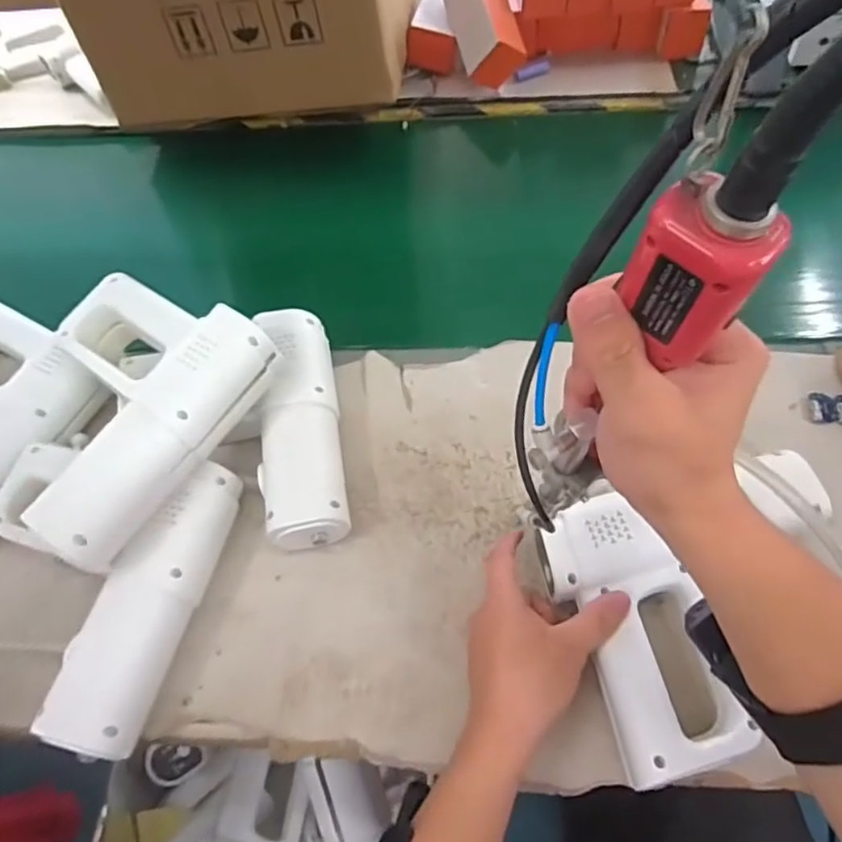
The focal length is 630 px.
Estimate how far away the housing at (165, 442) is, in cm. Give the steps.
Edge pixels: (236, 310), (35, 537)
True size ≈ 24.2 cm
Size in pixels = √((236 − 35)² + (537 − 310)²) = 303 px
Depth = focal length × true size / size in pixels = 630 × 24.2 / 303 = 50.3 cm
